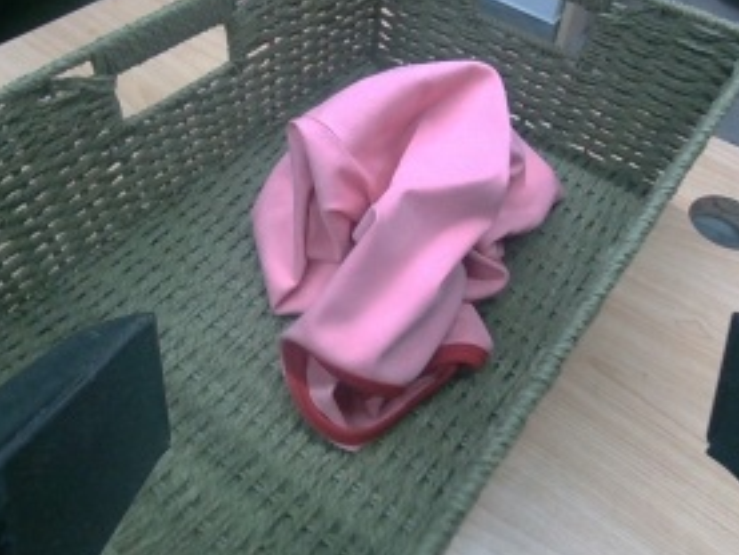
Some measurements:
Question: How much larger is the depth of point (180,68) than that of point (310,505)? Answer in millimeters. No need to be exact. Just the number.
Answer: 211

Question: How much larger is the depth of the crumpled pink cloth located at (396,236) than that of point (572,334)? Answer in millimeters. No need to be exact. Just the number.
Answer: 75

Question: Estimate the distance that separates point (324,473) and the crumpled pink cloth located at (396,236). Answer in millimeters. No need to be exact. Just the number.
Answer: 116

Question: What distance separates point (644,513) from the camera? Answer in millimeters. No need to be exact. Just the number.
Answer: 264

